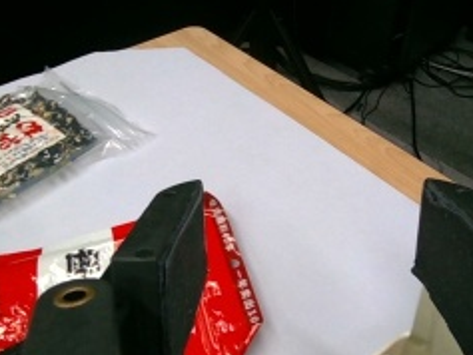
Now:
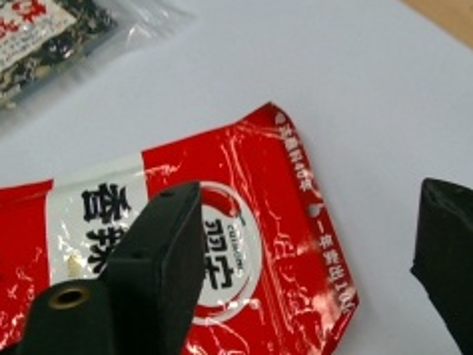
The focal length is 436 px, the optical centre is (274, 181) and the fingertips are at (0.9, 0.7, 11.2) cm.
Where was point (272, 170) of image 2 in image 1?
[206, 238]
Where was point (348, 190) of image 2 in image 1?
[260, 252]
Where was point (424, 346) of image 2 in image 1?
[311, 353]
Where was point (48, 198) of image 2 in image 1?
[39, 259]
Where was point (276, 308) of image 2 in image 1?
[205, 332]
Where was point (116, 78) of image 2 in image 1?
[93, 178]
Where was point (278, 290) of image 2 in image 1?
[207, 319]
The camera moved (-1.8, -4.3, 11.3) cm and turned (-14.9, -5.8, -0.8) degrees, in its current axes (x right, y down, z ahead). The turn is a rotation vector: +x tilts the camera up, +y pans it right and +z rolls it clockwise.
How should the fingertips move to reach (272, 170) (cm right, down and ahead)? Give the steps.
In image 1: (206, 238)
Lens distortion: small
With the camera's turn undone = (206, 238) rotated by (14.9, 5.8, 0.8) degrees = (251, 123)
Shift in y = 123 − 170 = -47 px
Pixels from centre = 123 − 181 = -58 px
Depth = (focal length × move down − pixels from centre × move ahead) / shift = (436 × (-4.3) − (-58) × 11.3) / (-47) = (-1874.8 − (-655.4)) / (-47) = -1219.4 / (-47) = 25.9 cm
Right of the camera = (x − centre x) × depth / focal length = (272 − 274) × 25.9 / 436 = -0.1 cm
Down from the camera = (y − centre y) × depth / focal length = (170 − 181) × 25.9 / 436 = -0.7 cm
Offset = (right, down, depth) − fingertips = (-0.1, -0.7, 25.9) − (0.9, 0.7, 11.2) = (-1.0, -1.4, 14.7) cm
Between the fingers? no
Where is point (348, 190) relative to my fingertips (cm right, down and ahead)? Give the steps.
In image 1: (260, 252)
Lens distortion: small
With the camera's turn undone = (260, 252) rotated by (14.9, 5.8, 0.8) degrees = (304, 138)
Shift in y = 138 − 190 = -52 px
Pixels from centre = 138 − 181 = -43 px
Depth = (focal length × move down − pixels from centre × move ahead) / shift = (436 × (-4.3) − (-43) × 11.3) / (-52) = (-1874.8 − (-485.9)) / (-52) = -1388.9 / (-52) = 26.7 cm
Right of the camera = (x − centre x) × depth / focal length = (348 − 274) × 26.7 / 436 = 4.5 cm
Down from the camera = (y − centre y) × depth / focal length = (190 − 181) × 26.7 / 436 = 0.6 cm
Offset = (right, down, depth) − fingertips = (4.5, 0.6, 26.7) − (0.9, 0.7, 11.2) = (3.6, -0.1, 15.5) cm
Between the fingers? no
